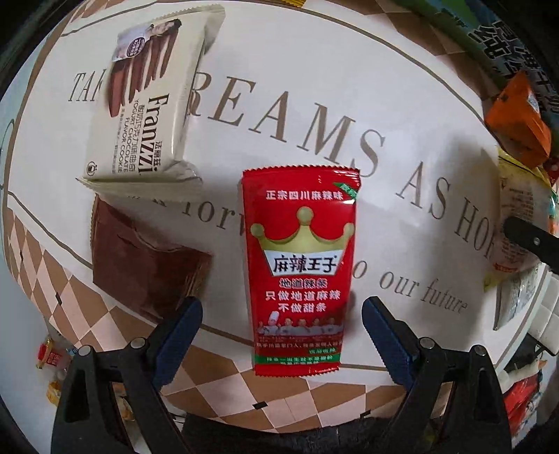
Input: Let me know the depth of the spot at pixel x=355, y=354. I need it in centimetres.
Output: 16.1 cm.
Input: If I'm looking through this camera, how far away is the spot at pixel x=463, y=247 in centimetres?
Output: Roughly 13.8 cm.
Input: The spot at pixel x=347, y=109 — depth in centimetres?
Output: The camera is 11.6 cm from the spot at pixel x=347, y=109.
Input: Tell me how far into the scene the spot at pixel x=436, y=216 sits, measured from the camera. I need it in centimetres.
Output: Roughly 13.3 cm.
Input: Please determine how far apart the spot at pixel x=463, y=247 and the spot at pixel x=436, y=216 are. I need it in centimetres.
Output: ~4.9 cm
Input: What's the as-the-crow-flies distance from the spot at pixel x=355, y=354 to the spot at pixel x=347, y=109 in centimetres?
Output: Just about 19.2 cm.
